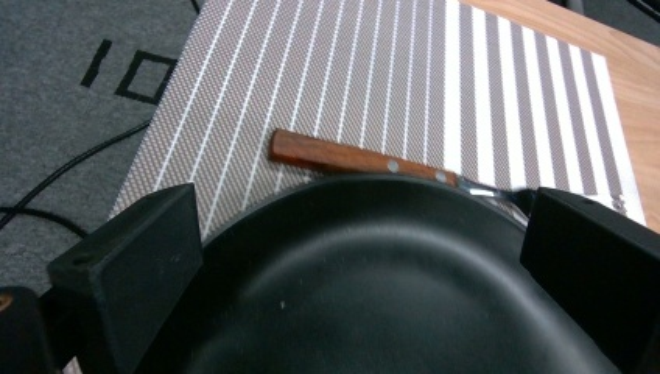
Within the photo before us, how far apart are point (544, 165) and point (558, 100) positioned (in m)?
0.063

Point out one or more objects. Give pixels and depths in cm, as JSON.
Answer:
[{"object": "wooden-handled fork", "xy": [354, 159], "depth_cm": 16.9}]

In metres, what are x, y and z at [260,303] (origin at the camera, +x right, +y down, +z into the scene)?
(-0.027, 0.045, 0.132)

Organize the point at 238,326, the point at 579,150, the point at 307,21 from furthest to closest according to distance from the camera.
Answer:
the point at 579,150 > the point at 307,21 > the point at 238,326

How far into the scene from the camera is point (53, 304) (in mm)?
55

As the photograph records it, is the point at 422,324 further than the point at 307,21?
No

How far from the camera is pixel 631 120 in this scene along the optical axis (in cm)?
25.8

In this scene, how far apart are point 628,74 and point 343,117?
0.875 ft

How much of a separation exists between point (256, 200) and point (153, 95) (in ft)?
2.614

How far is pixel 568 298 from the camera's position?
7.9 centimetres

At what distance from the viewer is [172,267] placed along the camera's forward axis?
7.5cm

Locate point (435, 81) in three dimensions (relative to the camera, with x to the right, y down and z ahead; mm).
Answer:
(67, -68, 217)

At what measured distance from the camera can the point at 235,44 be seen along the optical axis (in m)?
0.188

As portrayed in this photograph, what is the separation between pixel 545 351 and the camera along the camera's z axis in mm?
156

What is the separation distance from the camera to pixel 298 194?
0.459 ft

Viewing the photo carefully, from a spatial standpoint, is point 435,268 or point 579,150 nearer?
point 435,268

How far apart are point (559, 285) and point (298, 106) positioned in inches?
5.59

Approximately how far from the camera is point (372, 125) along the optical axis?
0.627ft
